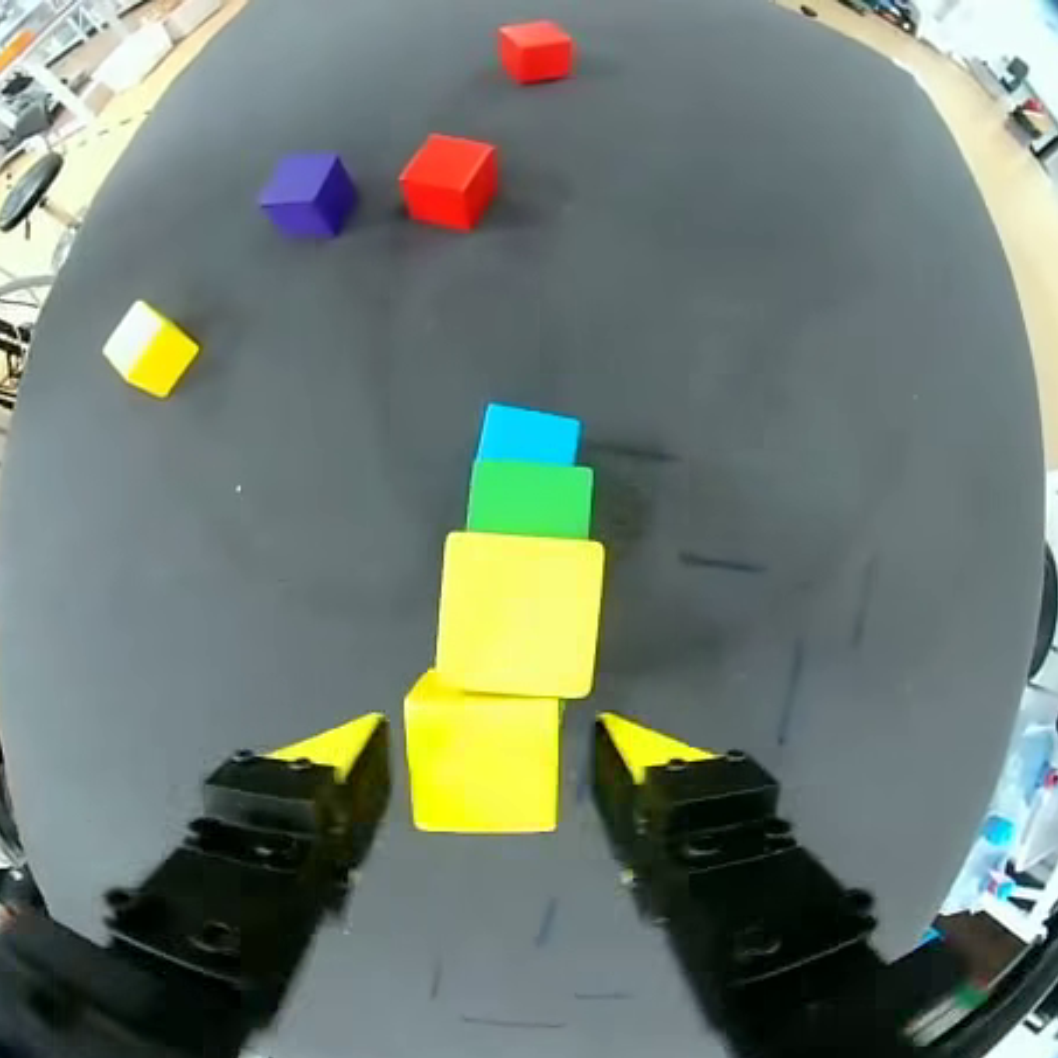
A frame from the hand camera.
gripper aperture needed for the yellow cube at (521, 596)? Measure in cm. 2.9 centimeters
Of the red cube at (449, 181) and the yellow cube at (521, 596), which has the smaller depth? the yellow cube
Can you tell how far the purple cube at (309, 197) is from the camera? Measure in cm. 15.5 centimeters
